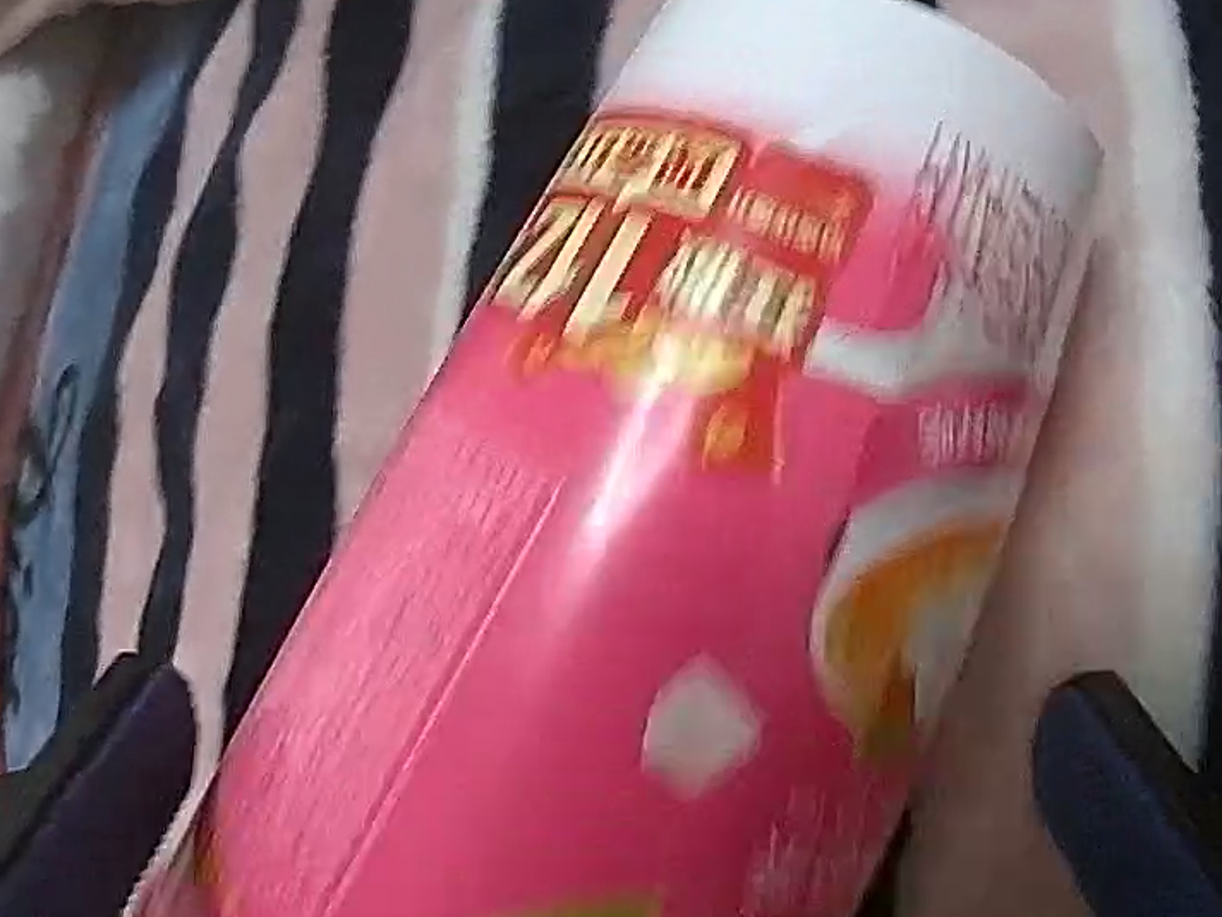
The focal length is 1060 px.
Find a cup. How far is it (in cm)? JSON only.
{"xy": [606, 581], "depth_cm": 8.4}
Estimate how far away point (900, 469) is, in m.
0.088
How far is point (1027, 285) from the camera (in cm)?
9.4
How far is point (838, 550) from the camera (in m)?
0.086
